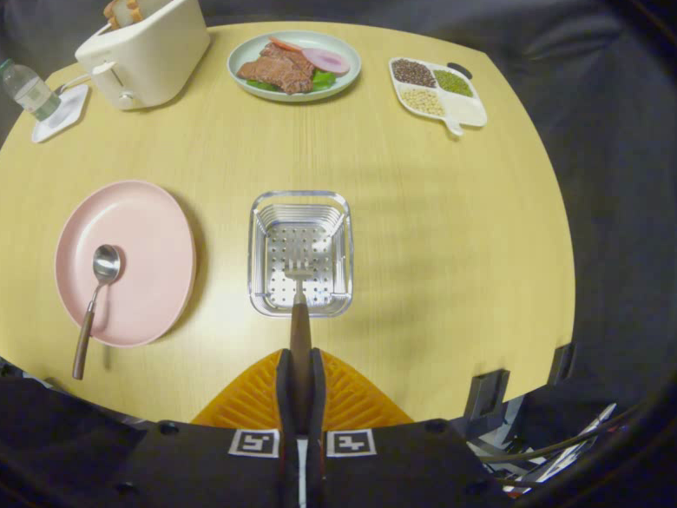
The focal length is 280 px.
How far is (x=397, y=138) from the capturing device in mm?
351

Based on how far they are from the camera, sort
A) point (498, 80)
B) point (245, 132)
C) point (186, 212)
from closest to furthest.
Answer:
point (186, 212) < point (245, 132) < point (498, 80)

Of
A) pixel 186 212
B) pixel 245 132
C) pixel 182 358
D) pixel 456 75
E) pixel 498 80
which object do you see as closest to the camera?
pixel 182 358

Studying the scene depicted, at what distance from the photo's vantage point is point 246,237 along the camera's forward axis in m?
0.30

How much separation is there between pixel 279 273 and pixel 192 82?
0.38 meters

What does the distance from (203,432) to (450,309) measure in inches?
12.30

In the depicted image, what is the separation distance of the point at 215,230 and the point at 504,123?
50.5cm

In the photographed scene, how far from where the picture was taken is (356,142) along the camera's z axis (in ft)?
1.12

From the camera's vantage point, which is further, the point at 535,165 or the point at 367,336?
the point at 535,165

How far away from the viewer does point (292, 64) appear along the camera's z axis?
30.0 centimetres

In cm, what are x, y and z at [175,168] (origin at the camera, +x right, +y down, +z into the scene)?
(-20.4, -12.4, 30.3)

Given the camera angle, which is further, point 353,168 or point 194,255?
point 353,168

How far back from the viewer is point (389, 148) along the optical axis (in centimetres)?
34.6

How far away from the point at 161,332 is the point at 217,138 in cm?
28.1

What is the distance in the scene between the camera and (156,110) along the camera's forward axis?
310 mm

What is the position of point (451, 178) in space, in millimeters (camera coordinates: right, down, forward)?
(156, -114, 351)

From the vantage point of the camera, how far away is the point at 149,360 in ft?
0.84

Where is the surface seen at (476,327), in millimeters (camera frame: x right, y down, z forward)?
(177, 107, 320)

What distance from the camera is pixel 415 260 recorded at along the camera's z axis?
1.062 ft

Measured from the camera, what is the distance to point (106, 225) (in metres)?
0.27

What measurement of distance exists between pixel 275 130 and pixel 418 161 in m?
0.19

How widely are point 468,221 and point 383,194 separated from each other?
122 mm
